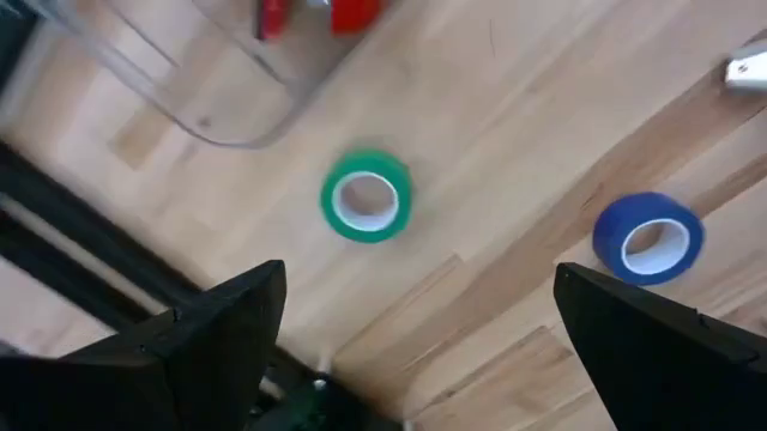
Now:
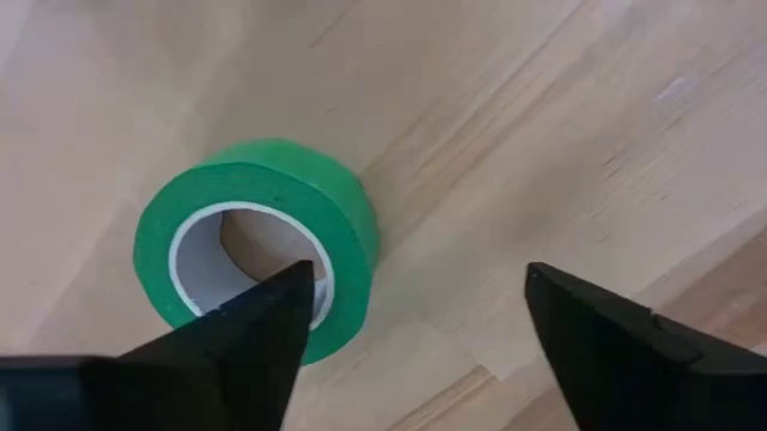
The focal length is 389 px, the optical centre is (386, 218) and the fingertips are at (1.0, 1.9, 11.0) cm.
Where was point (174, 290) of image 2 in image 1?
[334, 209]
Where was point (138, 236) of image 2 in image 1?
[322, 185]
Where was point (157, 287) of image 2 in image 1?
[327, 208]
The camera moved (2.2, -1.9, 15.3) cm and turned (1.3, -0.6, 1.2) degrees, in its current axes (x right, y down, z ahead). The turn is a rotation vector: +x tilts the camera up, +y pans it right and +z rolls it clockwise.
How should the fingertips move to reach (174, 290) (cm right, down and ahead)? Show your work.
In image 1: (334, 209)
Lens distortion: small
With the camera's turn undone = (334, 209) rotated by (-1.3, 0.6, -1.2) degrees = (338, 219)
Shift in x = 338 - 174 = 164 px
Pixels from centre = 338 - 386 = -48 px
Depth = (focal length * move right - pixels from centre * move ahead) / shift = (389 * 2.2 - (-48) * 15.3) / 164 = (855.8 - (-734.4)) / 164 = 1590.2 / 164 = 9.7 cm
Right of the camera = (x - centre x) * depth / focal length = (174 - 386) * 9.7 / 389 = -5.3 cm
Down from the camera = (y - centre y) * depth / focal length = (290 - 218) * 9.7 / 389 = 1.8 cm
From the fingertips = (right, down, depth) - fingertips = (-5.3, 1.8, 9.7) - (1.0, 1.9, 11.0) = (-6.3, -0.1, -1.3) cm
Between the fingers? no
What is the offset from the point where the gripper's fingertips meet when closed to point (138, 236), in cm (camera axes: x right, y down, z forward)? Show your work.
In image 1: (322, 185)
Lens distortion: small
With the camera's turn undone = (322, 185) rotated by (-1.3, 0.6, -1.2) degrees = (326, 195)
Shift in x = 326 - 138 = 188 px
Pixels from centre = 326 - 386 = -60 px
Depth = (focal length * move right - pixels from centre * move ahead) / shift = (389 * 2.2 - (-60) * 15.3) / 188 = (855.8 - (-918)) / 188 = 1773.8 / 188 = 9.4 cm
Right of the camera = (x - centre x) * depth / focal length = (138 - 386) * 9.4 / 389 = -6.0 cm
Down from the camera = (y - centre y) * depth / focal length = (236 - 218) * 9.4 / 389 = 0.4 cm
From the fingertips = (right, down, depth) - fingertips = (-6.0, 0.4, 9.4) - (1.0, 1.9, 11.0) = (-7.0, -1.5, -1.6) cm
Between the fingers? no
